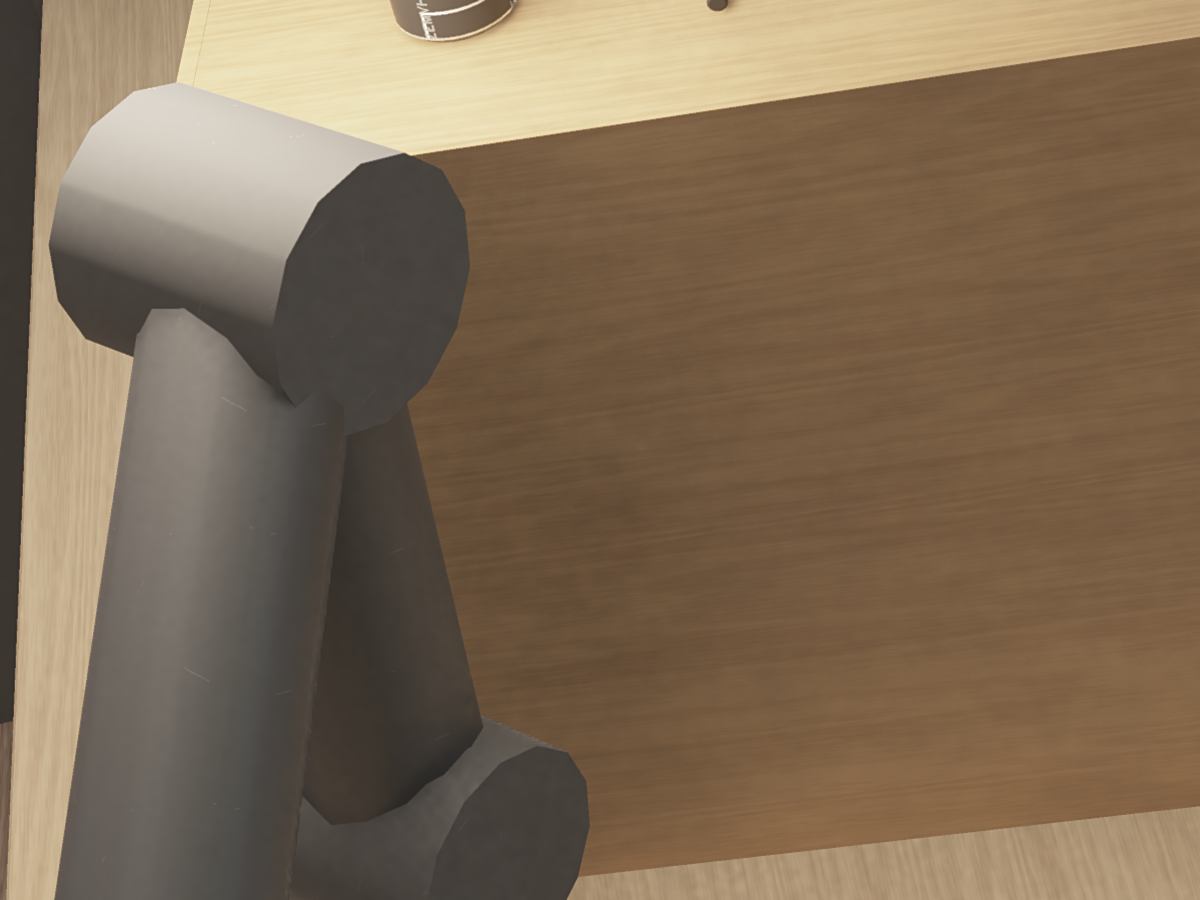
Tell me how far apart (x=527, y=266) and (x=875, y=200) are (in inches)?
5.64

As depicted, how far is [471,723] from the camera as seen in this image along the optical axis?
1.35 metres

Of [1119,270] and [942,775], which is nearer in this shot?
[1119,270]

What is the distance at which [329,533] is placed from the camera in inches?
46.88

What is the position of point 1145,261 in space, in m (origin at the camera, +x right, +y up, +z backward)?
(0.219, 0.076, -1.341)

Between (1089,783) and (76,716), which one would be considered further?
(76,716)

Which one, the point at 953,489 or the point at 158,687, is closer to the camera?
the point at 158,687

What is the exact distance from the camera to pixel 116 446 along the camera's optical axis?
1.92m

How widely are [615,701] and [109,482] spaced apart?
48.1 cm

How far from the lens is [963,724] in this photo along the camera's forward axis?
1.52 m

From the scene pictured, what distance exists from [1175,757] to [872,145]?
1.247 ft

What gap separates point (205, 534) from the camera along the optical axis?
3.798 ft

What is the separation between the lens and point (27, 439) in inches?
76.41

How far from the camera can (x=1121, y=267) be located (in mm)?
1343

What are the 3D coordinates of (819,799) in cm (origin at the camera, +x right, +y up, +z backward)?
(10.2, -16.3, -156.1)

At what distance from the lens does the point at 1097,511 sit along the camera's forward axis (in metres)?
1.43

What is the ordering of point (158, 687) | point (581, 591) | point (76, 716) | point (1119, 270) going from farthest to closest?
1. point (76, 716)
2. point (581, 591)
3. point (1119, 270)
4. point (158, 687)

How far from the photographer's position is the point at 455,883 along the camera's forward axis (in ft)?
4.41

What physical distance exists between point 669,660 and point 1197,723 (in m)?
0.24

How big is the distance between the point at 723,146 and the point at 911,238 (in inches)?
3.47

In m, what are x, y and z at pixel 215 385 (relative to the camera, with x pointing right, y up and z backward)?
(-0.135, 0.023, -1.173)

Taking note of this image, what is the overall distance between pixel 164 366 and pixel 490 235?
20.1 cm

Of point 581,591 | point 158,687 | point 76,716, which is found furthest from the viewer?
point 76,716
